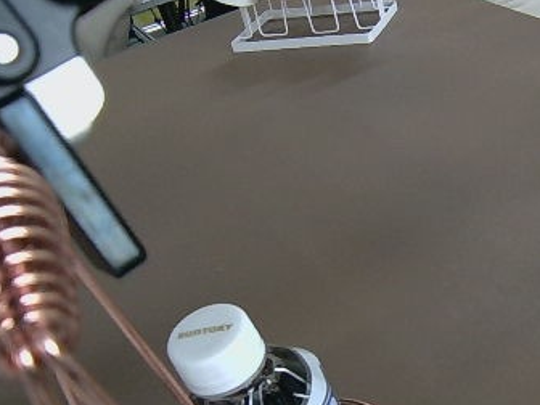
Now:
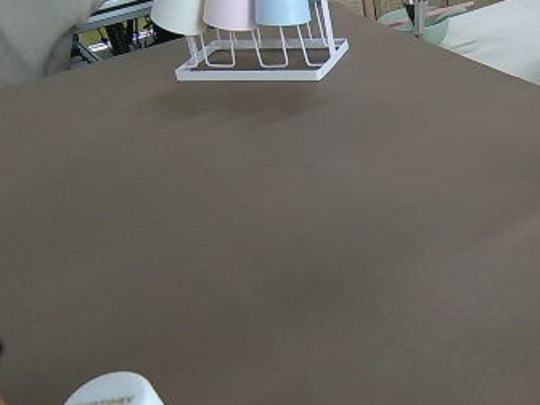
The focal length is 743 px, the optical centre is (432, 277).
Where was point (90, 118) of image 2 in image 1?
[154, 93]
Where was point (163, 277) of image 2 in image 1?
[234, 239]
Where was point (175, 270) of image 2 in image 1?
[246, 232]
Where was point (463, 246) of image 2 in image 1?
[521, 196]
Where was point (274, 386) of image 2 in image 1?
[345, 335]
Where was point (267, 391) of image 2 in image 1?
[339, 339]
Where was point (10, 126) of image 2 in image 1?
hidden
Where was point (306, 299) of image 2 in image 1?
[370, 253]
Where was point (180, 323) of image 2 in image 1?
[254, 281]
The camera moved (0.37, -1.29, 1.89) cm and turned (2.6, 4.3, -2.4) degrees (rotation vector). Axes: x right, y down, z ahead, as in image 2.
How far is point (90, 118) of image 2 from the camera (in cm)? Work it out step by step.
In image 1: (154, 93)
Lens distortion: small
With the camera's turn undone = (154, 93) rotated by (-2.6, -4.3, 2.4) degrees = (99, 110)
Disparity in x = 99 - 90 = 9 px, too small to triangulate
Depth ~ 100.4 cm
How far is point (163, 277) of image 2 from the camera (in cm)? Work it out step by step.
In image 1: (234, 239)
Lens distortion: small
With the camera's turn undone = (234, 239) rotated by (-2.6, -4.3, 2.4) degrees = (174, 263)
Disparity in y = 263 - 277 = -14 px
Pixels from centre = 263 - 277 = -14 px
Depth = (focal length * move down - pixels from centre * move ahead) / disparity = (743 * (-1.29) - (-14) * 1.89) / (-14) = (-958.47 - (-26.46)) / (-14) = -932.01 / (-14) = 66.6 cm
